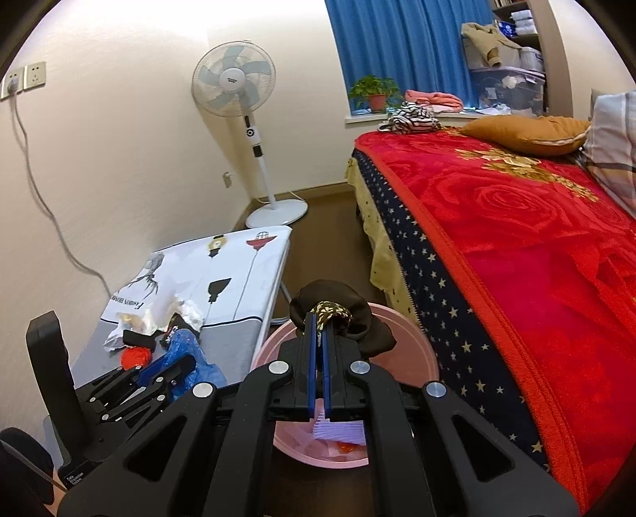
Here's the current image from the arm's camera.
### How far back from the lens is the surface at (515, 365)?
approx. 4.6 inches

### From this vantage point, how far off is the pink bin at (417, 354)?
approx. 11.8 inches

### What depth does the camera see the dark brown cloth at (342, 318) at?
approx. 4.7 inches

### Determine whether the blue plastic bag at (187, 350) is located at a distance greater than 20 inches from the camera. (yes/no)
no

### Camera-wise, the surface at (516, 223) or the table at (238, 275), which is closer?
the surface at (516, 223)

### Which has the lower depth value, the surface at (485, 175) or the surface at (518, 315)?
the surface at (518, 315)

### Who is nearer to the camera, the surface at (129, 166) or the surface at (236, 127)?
the surface at (129, 166)

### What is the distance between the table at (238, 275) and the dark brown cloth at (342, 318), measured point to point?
approx. 15.9 inches

